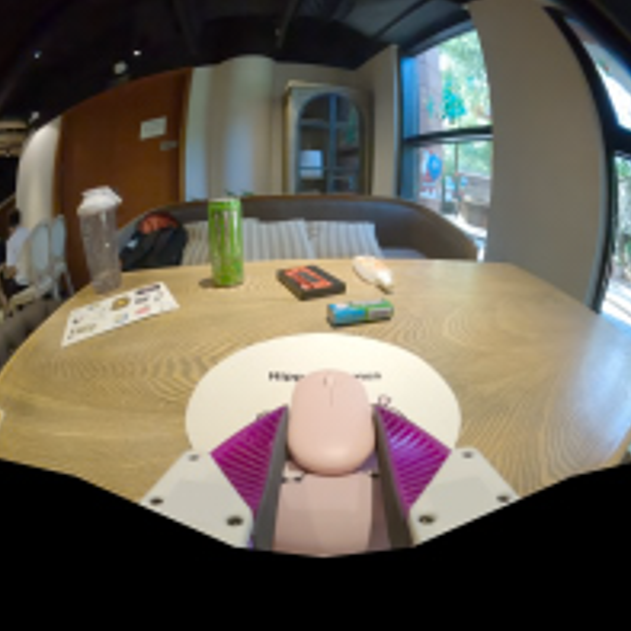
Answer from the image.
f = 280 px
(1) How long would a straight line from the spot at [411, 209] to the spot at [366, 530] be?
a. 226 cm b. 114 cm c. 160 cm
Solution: c
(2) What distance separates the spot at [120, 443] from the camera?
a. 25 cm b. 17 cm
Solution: b
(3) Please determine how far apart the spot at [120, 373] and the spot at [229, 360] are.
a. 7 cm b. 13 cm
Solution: b
